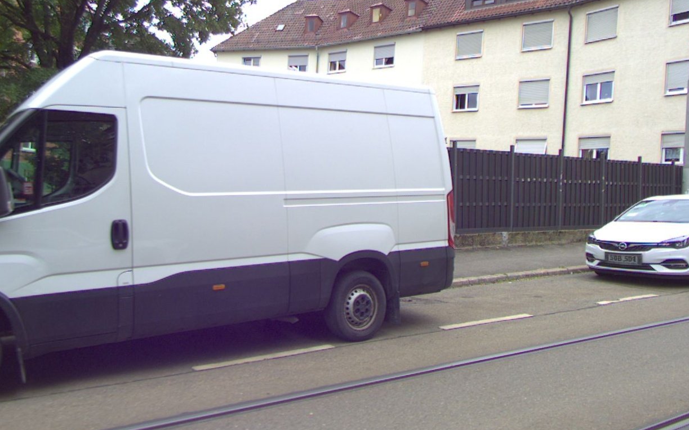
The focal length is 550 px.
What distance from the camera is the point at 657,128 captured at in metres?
24.7

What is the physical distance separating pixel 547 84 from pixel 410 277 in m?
25.1

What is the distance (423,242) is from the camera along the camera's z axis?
20.2 feet

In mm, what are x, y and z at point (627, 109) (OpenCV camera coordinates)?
(12117, -4452, 25658)

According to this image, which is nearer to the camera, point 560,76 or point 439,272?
point 439,272

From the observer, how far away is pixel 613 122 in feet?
85.8

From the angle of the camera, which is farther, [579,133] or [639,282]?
[579,133]

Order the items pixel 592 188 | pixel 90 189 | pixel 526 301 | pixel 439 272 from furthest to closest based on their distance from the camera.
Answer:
1. pixel 592 188
2. pixel 526 301
3. pixel 439 272
4. pixel 90 189

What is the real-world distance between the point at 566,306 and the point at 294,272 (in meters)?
4.12

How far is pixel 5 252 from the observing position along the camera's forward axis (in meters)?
3.59

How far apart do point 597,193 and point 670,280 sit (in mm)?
6334

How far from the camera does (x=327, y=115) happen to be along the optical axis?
5444mm

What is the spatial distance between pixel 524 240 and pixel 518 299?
21.3 ft

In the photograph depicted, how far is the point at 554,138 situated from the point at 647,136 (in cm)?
412

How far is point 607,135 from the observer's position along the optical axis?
86.2 feet

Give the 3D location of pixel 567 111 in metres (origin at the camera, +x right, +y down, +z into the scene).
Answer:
(10.47, -4.79, 27.82)

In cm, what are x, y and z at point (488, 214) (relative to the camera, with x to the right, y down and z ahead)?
(323, -3, 1332)

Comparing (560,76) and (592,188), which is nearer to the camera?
(592,188)

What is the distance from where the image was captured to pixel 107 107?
13.4 feet

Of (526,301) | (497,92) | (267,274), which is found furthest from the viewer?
(497,92)

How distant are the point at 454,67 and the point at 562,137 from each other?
6816 millimetres

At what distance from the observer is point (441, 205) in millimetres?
6333

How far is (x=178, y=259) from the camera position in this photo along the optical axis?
4.41 m
